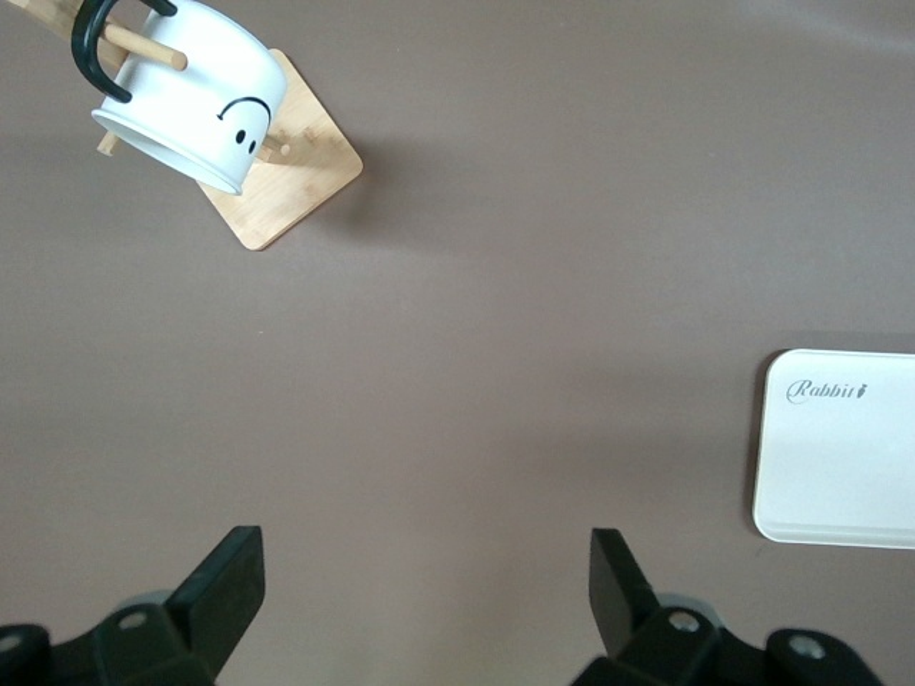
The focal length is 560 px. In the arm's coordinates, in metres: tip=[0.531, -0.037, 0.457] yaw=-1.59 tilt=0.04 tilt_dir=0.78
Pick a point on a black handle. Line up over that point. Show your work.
Black handle: pixel (83, 60)
Spot straight below the gripper: (465, 379)
Error right in the picture ≈ -0.195 m
Error up in the picture ≈ 0.212 m
Picture right, in the arm's axes = (cos(yaw), sin(yaw)) = (cos(-1.59), sin(-1.59)) = (-0.019, -1.000)
Picture up, in the arm's axes = (-sin(yaw), cos(yaw)) = (1.000, -0.019)
Move = error right · picture right + error up · picture up = -0.195 · (-0.019, -1.000) + 0.212 · (1.000, -0.019) = (0.216, 0.191) m
New position = tip + move = (0.531, -0.037) + (0.216, 0.191) = (0.747, 0.154) m
Length of the move = √(0.216² + 0.191²) = 0.288 m
Lined up before the move (within 0.02 m)? 0.288 ≥ 0.02, so no
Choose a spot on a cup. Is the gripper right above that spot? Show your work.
Cup: pixel (202, 117)
Spot straight below the gripper: (465, 379)
Error right in the picture ≈ -0.148 m
Error up in the picture ≈ 0.193 m
Picture right, in the arm's axes = (cos(yaw), sin(yaw)) = (cos(-1.59), sin(-1.59)) = (-0.019, -1.000)
Picture up, in the arm's axes = (-sin(yaw), cos(yaw)) = (1.000, -0.019)
Move = error right · picture right + error up · picture up = -0.148 · (-0.019, -1.000) + 0.193 · (1.000, -0.019) = (0.196, 0.144) m
New position = tip + move = (0.531, -0.037) + (0.196, 0.144) = (0.727, 0.107) m
Length of the move = √(0.196² + 0.144²) = 0.243 m
Lined up (within 0.02 m)? 0.243 ≥ 0.02, so no
